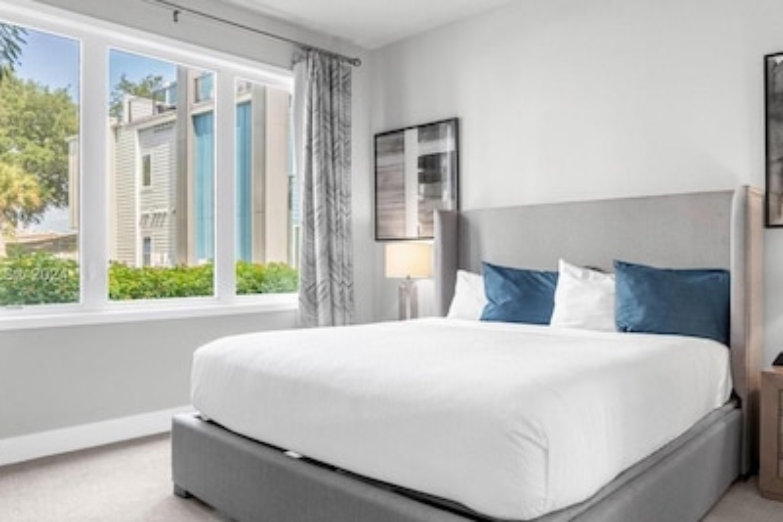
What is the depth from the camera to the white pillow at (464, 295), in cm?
401.2
